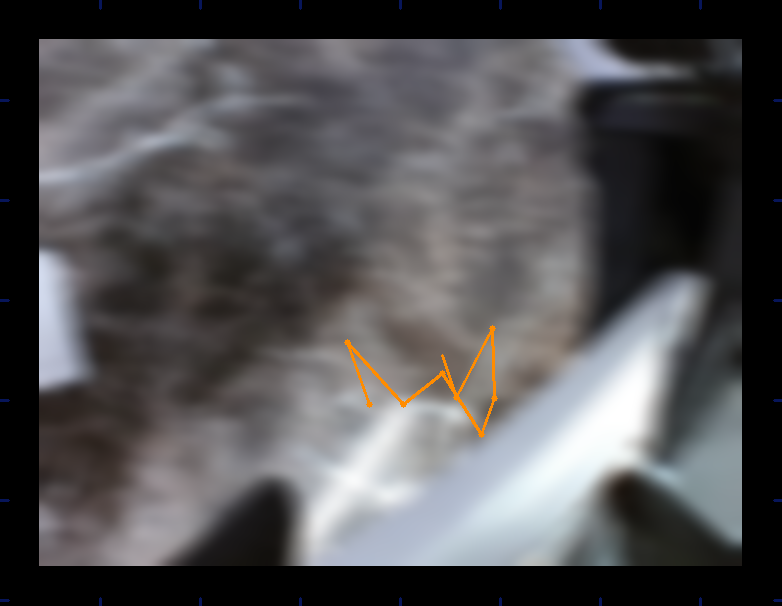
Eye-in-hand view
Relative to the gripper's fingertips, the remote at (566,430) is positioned 1.9 centimeters right, 2.8 centimeters up and 0.5 centimeters back.
